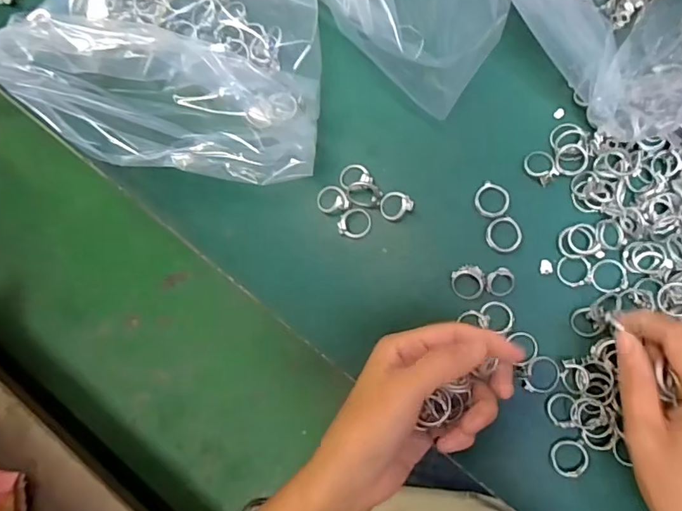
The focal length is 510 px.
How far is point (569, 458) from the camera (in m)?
0.315
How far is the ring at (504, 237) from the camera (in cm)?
33.2
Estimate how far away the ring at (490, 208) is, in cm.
33.5
